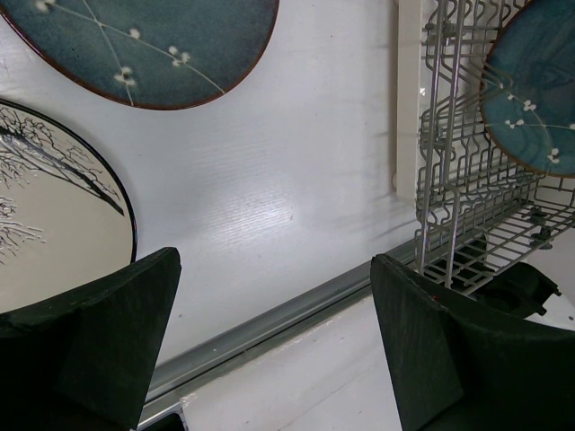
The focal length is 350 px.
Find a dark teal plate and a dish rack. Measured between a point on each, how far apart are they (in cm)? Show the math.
Dark teal plate: pixel (153, 54), depth: about 27.6 cm
Dish rack: pixel (488, 211), depth: about 62.2 cm
Offset across the image: about 47.7 cm
Depth offset = 62.2 - 27.6 = 34.6 cm
Distance = sqrt(offset across the image^2 + depth offset^2) = sqrt(47.7^2 + 34.6^2) = 58.9 cm
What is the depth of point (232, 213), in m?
0.365
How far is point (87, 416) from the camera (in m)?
0.084
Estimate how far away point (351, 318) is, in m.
0.517
